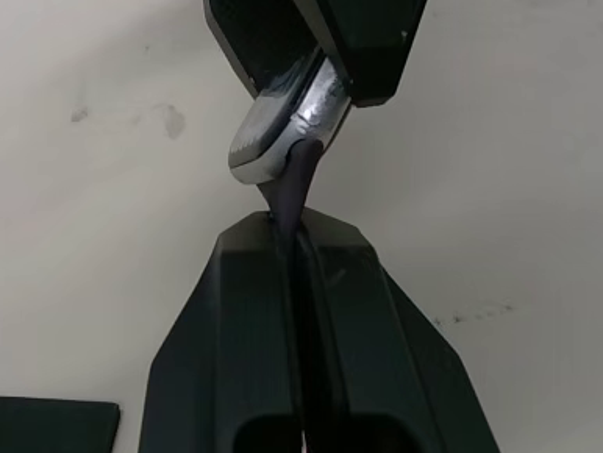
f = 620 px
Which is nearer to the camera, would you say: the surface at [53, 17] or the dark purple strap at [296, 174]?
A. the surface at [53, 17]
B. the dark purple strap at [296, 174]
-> B. the dark purple strap at [296, 174]
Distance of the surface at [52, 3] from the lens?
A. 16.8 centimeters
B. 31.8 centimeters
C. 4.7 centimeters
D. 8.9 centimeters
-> B. 31.8 centimeters
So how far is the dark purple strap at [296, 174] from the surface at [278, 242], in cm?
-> 1.3 centimeters
